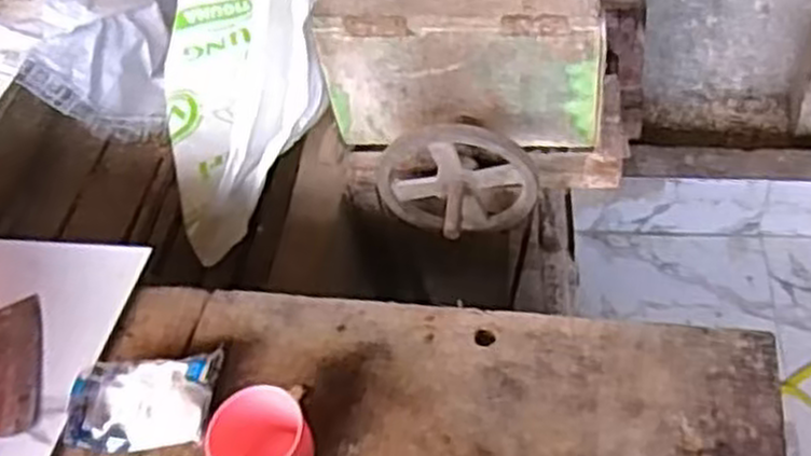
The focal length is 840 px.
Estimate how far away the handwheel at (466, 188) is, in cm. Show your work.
Opposite edges: (374, 181), (538, 181)
Real span ≈ 20.3 cm
Span in the image = 538 - 374 = 164 px
Distance from the camera = focal length * real span / span in the image = 840 * 20.3 / 164 = 104.0 cm
